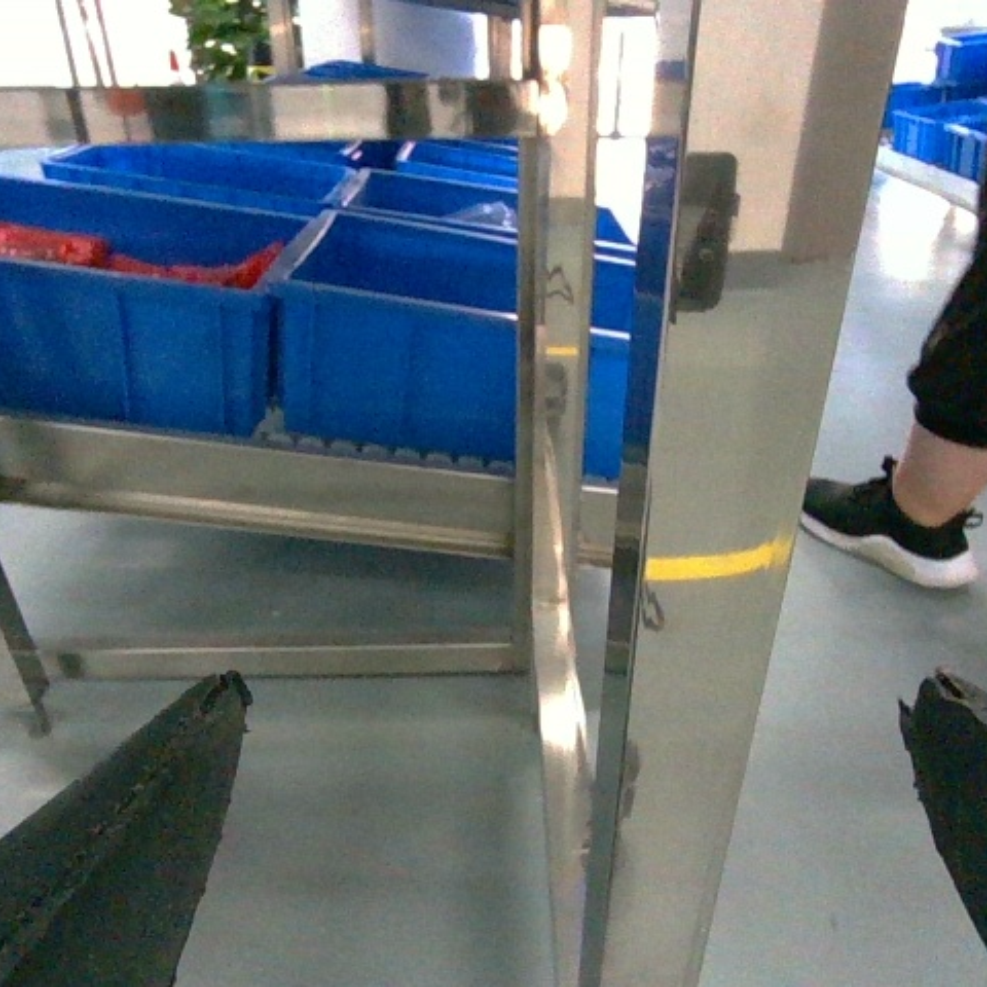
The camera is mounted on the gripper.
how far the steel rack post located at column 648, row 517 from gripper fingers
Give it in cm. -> 9.2
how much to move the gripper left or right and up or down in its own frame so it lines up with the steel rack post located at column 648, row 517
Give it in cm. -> right: 2.5, then down: 2.5
